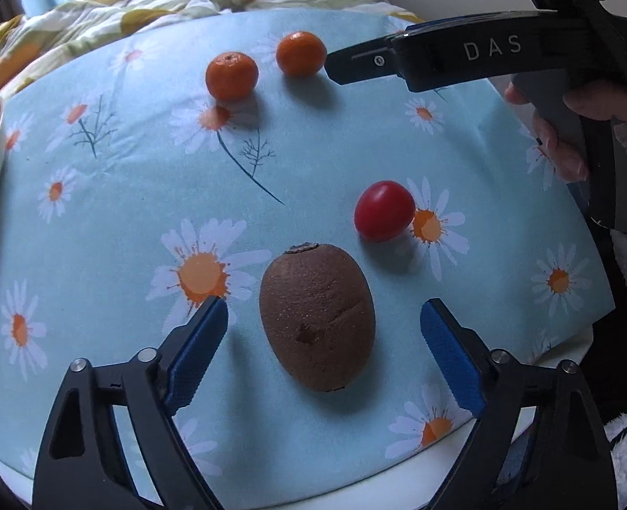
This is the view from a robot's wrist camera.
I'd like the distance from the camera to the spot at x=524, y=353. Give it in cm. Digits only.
14.8

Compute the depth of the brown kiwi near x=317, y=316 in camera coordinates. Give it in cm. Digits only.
10.2

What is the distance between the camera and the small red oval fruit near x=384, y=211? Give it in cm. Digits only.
13.3

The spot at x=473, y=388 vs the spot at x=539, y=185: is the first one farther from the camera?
no

